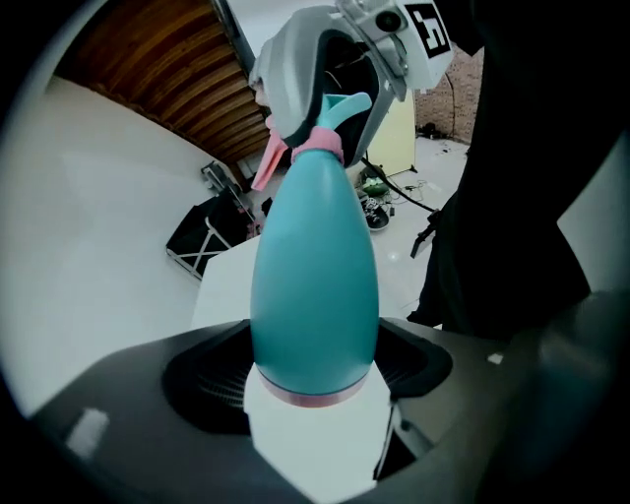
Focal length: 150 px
the spot at pixel x=269, y=321 observed depth ... 6.0 cm
nearer the camera, the spot at pixel x=276, y=216 or the spot at pixel x=400, y=140 ... The spot at pixel x=276, y=216
the spot at pixel x=369, y=137 depth from viewpoint ... 9.6 cm
the spot at pixel x=284, y=239 depth (from camera) ... 5.7 cm
the spot at pixel x=284, y=239 ↔ the spot at pixel x=180, y=211 distance ... 182.2 cm
true distance the spot at pixel x=276, y=216 to the spot at pixel x=400, y=140 ... 246.5 cm
the spot at pixel x=180, y=211-the spot at pixel x=421, y=166 closer to camera ... The spot at pixel x=180, y=211
